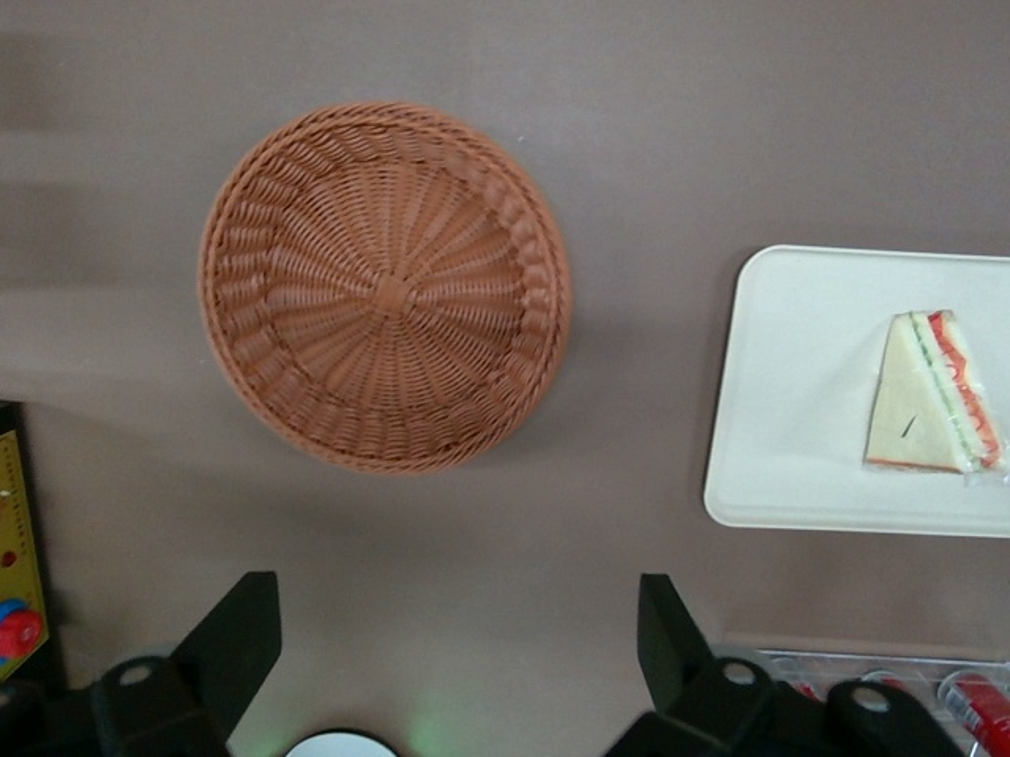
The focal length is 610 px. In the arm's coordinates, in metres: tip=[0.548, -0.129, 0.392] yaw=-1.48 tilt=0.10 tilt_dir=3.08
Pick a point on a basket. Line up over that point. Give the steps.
Basket: pixel (387, 283)
Spot straight below the gripper: (499, 331)
Offset right in the picture ~ -0.094 m
Offset up in the picture ~ 0.043 m
Picture right, in the arm's axes = (cos(yaw), sin(yaw)) = (cos(-1.48), sin(-1.48)) = (0.091, -0.996)
Picture up, in the arm's axes = (-sin(yaw), cos(yaw)) = (0.996, 0.091)
Move = offset right * picture right + offset up * picture up = -0.094 * (0.091, -0.996) + 0.043 * (0.996, 0.091) = (0.034, 0.098) m
Goal = tip + move = (0.548, -0.129) + (0.034, 0.098) = (0.582, -0.031) m
Distance to move = sqrt(0.034**2 + 0.098**2) = 0.104 m
Lined up before the move (within 0.02 m)? 0.104 >= 0.02, so no
